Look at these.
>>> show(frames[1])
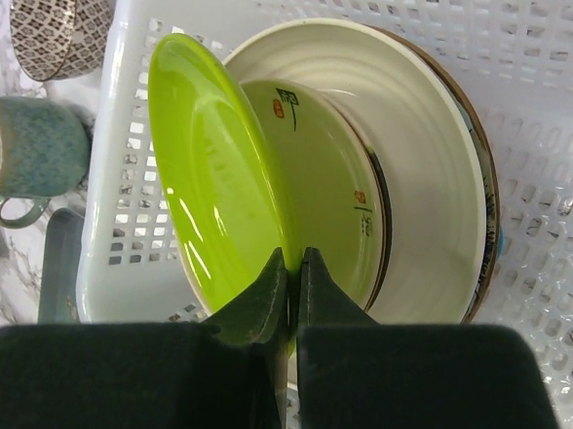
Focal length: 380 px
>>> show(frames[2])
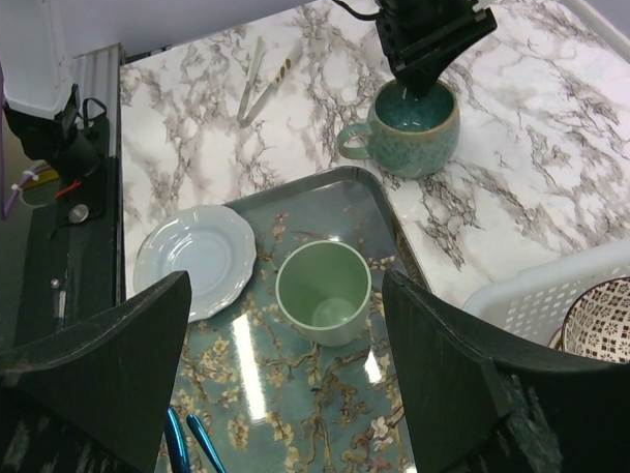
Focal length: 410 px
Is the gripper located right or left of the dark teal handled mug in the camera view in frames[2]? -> left
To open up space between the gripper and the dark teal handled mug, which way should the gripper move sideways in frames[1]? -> right
